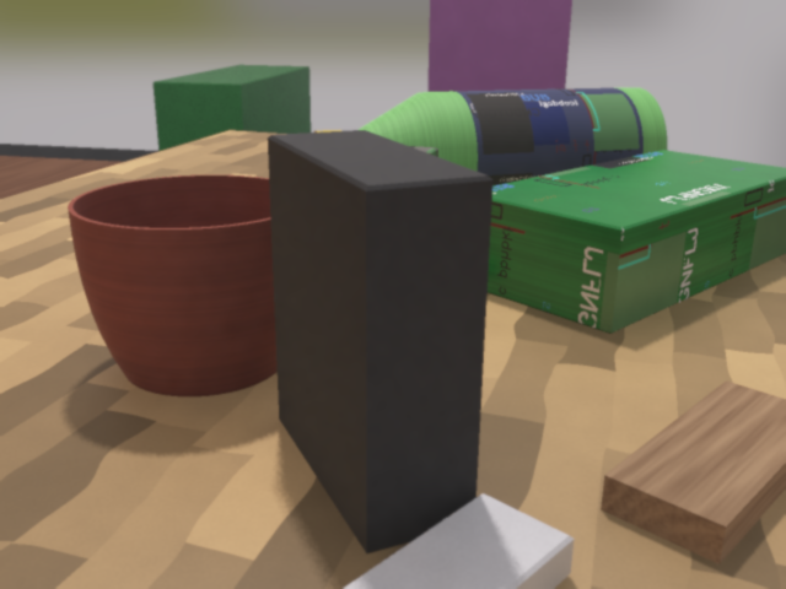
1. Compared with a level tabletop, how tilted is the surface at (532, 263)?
roughly 90°
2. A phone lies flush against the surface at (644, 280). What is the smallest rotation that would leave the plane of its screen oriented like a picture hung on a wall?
roughly 0°
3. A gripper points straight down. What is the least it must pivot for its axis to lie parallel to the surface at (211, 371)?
roughly 19°
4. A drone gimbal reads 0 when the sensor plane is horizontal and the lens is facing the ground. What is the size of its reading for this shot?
roughly 70°
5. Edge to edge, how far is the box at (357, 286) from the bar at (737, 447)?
roughly 3 cm
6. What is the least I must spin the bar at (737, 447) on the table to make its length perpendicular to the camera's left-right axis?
roughly 43°
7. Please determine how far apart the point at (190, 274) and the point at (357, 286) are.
roughly 8 cm
